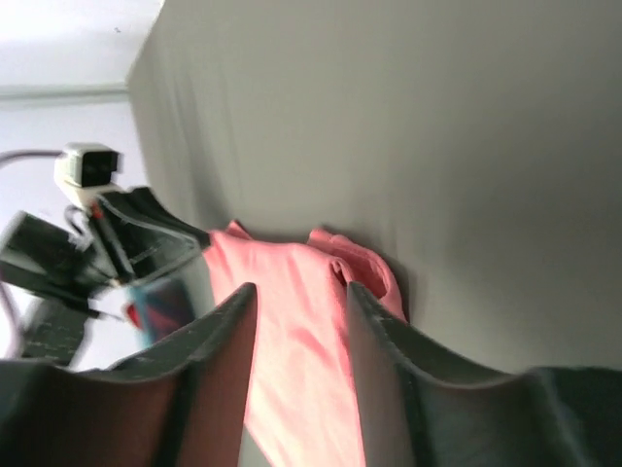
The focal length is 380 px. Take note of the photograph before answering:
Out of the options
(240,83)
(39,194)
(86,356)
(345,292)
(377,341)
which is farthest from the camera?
(86,356)

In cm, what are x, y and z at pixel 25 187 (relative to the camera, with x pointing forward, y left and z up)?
(71.0, 53.8, 9.3)

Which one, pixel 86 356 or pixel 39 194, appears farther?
pixel 86 356

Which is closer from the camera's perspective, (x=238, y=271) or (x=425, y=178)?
(x=425, y=178)

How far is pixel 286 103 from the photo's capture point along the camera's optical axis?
22.6 cm

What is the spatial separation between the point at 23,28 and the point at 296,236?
43.7 centimetres

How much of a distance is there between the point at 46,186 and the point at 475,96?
82.9 cm

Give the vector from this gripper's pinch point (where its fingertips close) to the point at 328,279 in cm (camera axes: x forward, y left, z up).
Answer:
(4.1, -1.3, -0.1)

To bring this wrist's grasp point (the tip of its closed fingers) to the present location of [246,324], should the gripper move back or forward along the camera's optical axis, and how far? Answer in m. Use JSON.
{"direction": "back", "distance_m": 0.037}

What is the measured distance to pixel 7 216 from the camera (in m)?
0.705

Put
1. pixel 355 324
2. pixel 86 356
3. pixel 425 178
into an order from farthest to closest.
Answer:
pixel 86 356, pixel 425 178, pixel 355 324

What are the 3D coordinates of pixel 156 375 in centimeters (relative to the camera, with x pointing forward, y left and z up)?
(6.3, 2.6, -2.3)

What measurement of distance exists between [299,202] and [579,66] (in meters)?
0.163

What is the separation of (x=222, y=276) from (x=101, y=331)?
2.058ft

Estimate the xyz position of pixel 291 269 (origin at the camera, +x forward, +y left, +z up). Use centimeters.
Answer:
(23.1, 1.2, -1.9)

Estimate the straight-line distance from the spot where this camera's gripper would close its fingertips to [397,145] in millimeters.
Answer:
70

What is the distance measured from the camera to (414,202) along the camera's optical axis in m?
0.155

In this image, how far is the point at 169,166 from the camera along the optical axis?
564mm

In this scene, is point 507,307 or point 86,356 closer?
point 507,307

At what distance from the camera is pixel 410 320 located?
0.173 m

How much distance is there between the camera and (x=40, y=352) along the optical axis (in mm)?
412

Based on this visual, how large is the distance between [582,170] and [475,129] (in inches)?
1.37

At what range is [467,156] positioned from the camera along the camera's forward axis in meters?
0.129

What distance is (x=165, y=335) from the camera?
23.67 inches

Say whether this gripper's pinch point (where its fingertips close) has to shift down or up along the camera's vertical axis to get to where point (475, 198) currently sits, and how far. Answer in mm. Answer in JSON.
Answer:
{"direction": "up", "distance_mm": 33}

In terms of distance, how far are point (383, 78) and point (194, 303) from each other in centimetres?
56.0

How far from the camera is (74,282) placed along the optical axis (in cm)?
42.7
